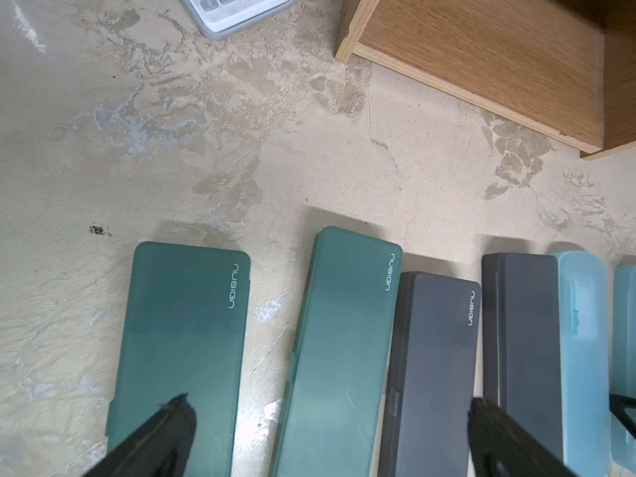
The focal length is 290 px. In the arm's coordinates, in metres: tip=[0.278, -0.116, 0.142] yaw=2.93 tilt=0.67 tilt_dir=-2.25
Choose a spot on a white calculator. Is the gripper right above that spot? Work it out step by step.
White calculator: at (223, 16)
Where the gripper would land: (277, 342)
Offset right in the image ~ -0.045 m
Offset up in the image ~ 0.216 m
Image right, in the arm's axes = (cos(yaw), sin(yaw)) = (cos(2.93), sin(2.93)) = (-0.978, 0.210)
Image up, in the arm's axes = (-sin(yaw), cos(yaw)) = (-0.210, -0.978)
Move = offset right * image right + offset up * image up = -0.045 * (-0.978, 0.210) + 0.216 * (-0.210, -0.978) = (-0.001, -0.221) m
Goal = tip + move = (0.278, -0.116) + (-0.001, -0.221) = (0.277, -0.337) m
Length of the move = sqrt((-0.001)**2 + (-0.221)**2) = 0.221 m
Lined up (within 0.02 m)? 0.221 >= 0.02, so no
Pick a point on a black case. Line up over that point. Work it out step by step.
Black case: at (430, 378)
Where the gripper would land: (277, 342)
Offset right in the image ~ 0.115 m
Offset up in the image ~ -0.030 m
Image right, in the arm's axes = (cos(yaw), sin(yaw)) = (cos(2.93), sin(2.93)) = (-0.978, 0.210)
Image up, in the arm's axes = (-sin(yaw), cos(yaw)) = (-0.210, -0.978)
Move = offset right * image right + offset up * image up = 0.115 * (-0.978, 0.210) + (-0.030) * (-0.210, -0.978) = (-0.106, 0.053) m
Goal = tip + move = (0.278, -0.116) + (-0.106, 0.053) = (0.172, -0.063) m
Length of the move = sqrt((-0.106)**2 + 0.053**2) = 0.119 m
Lined up already (within 0.02 m)? 0.119 >= 0.02, so no
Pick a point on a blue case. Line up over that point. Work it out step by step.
Blue case: at (582, 271)
Where the gripper would land: (277, 342)
Offset right in the image ~ 0.308 m
Offset up in the image ~ 0.051 m
Image right, in the arm's axes = (cos(yaw), sin(yaw)) = (cos(2.93), sin(2.93)) = (-0.978, 0.210)
Image up, in the arm's axes = (-sin(yaw), cos(yaw)) = (-0.210, -0.978)
Move = offset right * image right + offset up * image up = 0.308 * (-0.978, 0.210) + 0.051 * (-0.210, -0.978) = (-0.312, 0.015) m
Goal = tip + move = (0.278, -0.116) + (-0.312, 0.015) = (-0.034, -0.101) m
Length of the move = sqrt((-0.312)**2 + 0.015**2) = 0.312 m
Lined up already (within 0.02 m)? 0.312 >= 0.02, so no
